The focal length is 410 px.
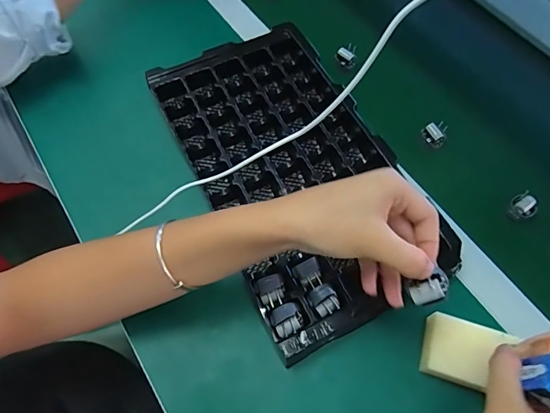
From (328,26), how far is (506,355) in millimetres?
603

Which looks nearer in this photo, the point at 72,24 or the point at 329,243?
the point at 329,243

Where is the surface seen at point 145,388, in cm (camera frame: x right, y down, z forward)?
(-13.9, 19.5, 43.5)

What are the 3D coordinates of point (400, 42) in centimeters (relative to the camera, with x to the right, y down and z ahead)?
(22.1, -29.0, 71.7)

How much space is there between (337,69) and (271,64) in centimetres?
10.1

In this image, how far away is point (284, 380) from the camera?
356mm

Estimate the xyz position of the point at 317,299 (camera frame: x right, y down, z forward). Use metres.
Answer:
(0.038, 0.085, 0.370)

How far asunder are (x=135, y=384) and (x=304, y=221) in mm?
290

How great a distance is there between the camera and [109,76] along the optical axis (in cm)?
56.1

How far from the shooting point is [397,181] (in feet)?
0.961

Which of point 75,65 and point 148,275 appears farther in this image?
point 75,65

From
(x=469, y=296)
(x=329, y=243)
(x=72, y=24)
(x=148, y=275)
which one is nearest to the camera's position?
(x=329, y=243)

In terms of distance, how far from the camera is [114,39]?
0.547 metres

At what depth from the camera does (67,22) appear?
0.503 meters

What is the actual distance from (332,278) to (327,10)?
537 millimetres

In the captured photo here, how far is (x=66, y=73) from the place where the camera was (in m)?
0.541

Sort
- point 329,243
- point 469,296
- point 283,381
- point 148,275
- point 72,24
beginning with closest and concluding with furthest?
point 329,243, point 148,275, point 283,381, point 469,296, point 72,24

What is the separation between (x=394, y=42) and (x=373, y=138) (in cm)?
36.8

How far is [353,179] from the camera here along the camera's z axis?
0.972 ft

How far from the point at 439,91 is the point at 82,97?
1.971ft

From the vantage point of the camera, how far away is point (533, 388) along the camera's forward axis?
0.914ft

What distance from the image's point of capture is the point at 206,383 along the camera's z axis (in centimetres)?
35.6

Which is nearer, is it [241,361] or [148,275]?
[148,275]
